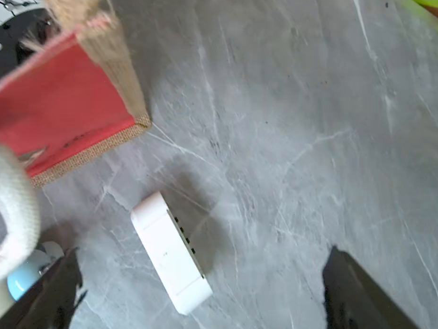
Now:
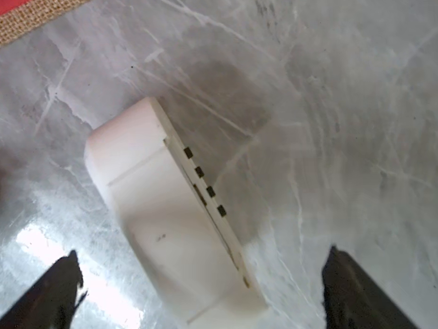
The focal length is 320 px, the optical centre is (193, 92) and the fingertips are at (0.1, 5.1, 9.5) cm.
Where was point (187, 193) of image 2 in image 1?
[177, 236]
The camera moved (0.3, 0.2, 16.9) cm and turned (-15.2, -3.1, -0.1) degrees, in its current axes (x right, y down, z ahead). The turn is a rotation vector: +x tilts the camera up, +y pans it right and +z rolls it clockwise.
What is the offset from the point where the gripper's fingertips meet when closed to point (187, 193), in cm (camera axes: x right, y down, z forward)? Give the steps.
Same point in image 1: (177, 236)
Lens distortion: small, but non-square pixels can throw off triangulation
Depth ≈ 11.2 cm
Right of the camera ≈ -0.2 cm
Down from the camera ≈ 3.3 cm
Offset = (right, down, depth) − fingertips = (-0.2, 3.3, 11.2) − (0.1, 5.1, 9.5) = (-0.3, -1.8, 1.7) cm
Would closing now pinch that exact spot? no
